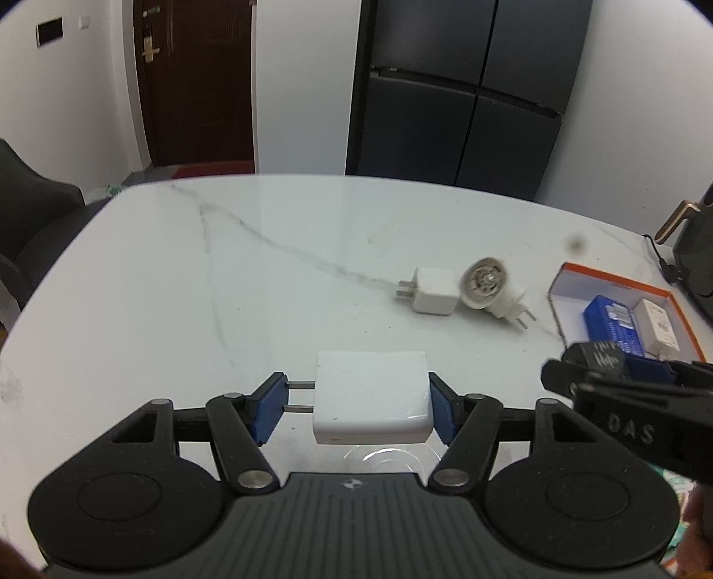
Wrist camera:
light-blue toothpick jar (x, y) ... not in this picture
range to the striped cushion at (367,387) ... can't see any striped cushion
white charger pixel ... (372,401)
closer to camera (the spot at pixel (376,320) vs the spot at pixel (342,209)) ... the spot at pixel (376,320)
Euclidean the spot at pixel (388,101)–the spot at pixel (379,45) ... 8.9 inches
